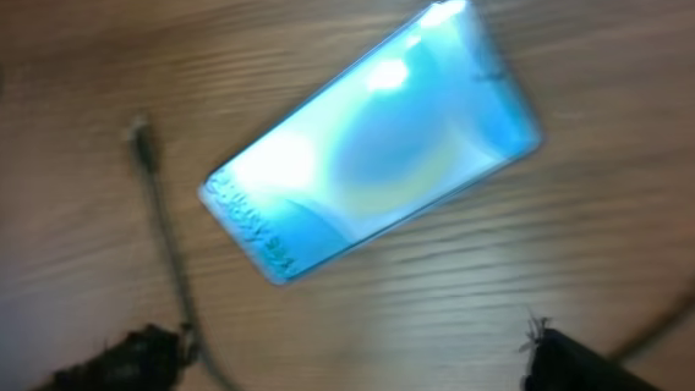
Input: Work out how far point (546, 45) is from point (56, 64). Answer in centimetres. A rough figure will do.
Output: 24 centimetres
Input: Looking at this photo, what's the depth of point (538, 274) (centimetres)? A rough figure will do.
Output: 20 centimetres
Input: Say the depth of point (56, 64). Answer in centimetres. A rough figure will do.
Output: 22 centimetres
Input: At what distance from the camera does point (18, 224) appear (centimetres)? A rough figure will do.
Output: 26 centimetres
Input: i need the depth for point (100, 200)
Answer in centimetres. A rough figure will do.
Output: 24 centimetres
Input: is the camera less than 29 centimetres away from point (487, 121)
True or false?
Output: true
